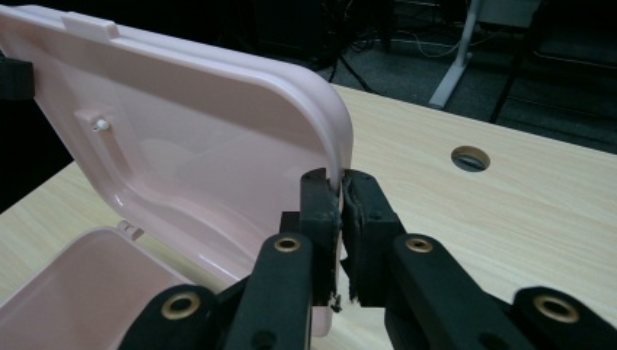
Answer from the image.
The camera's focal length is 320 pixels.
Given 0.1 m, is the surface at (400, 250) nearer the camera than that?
Yep
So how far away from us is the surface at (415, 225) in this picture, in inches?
14.7 in
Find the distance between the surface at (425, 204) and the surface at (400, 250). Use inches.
13.7 in
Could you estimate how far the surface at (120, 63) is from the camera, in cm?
17.6 cm
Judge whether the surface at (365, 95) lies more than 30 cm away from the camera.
Yep
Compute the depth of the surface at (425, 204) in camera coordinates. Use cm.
39.1 cm
